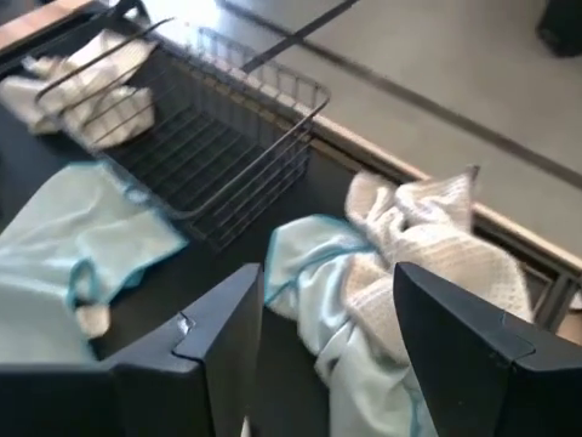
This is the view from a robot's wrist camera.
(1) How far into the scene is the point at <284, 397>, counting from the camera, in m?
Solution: 0.379 m.
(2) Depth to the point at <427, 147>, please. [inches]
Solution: 67.1 in.
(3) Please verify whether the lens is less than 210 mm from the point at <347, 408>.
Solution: No.
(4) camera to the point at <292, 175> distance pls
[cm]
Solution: 53.2 cm.
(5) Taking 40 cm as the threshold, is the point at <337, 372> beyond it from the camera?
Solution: No.
